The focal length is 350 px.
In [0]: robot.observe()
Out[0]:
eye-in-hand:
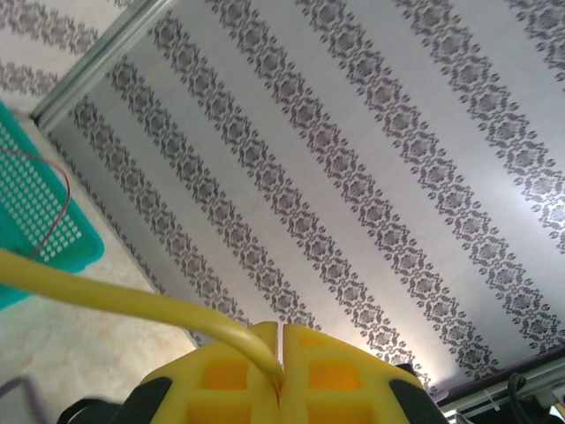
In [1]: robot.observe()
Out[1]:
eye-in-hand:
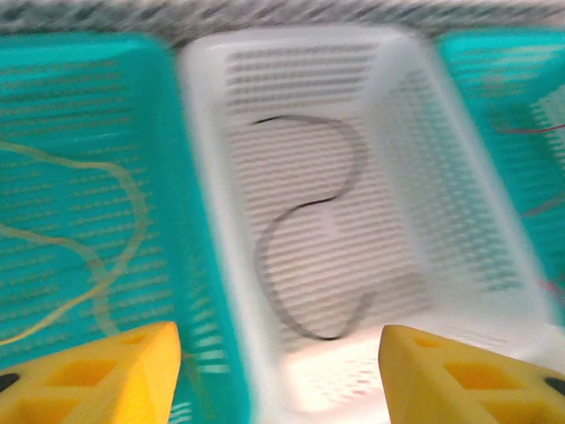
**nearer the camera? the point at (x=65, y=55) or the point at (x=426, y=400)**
point at (x=426, y=400)

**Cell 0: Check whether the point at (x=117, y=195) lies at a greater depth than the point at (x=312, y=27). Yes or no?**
Yes.

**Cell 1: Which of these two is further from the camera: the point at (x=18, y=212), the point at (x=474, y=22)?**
point at (x=474, y=22)

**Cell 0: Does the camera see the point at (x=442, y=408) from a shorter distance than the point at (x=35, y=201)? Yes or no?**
No.

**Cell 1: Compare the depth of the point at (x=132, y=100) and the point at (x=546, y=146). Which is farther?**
point at (x=546, y=146)

